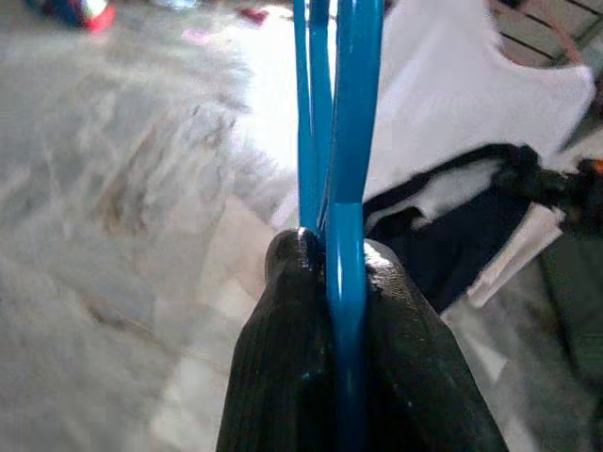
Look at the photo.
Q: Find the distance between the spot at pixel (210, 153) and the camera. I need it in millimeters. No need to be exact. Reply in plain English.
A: Along the camera's viewing axis, the spot at pixel (210, 153) is 1257 mm out.
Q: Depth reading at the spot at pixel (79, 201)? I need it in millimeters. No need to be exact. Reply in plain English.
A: The distance between the lens and the spot at pixel (79, 201) is 955 mm.
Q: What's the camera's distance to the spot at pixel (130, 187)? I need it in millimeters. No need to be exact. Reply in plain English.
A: The camera sees the spot at pixel (130, 187) at a depth of 1038 mm.
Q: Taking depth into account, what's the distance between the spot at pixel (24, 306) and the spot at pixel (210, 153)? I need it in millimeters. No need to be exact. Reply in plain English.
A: Measured in 3D, the distance from the spot at pixel (24, 306) to the spot at pixel (210, 153) is 683 mm.
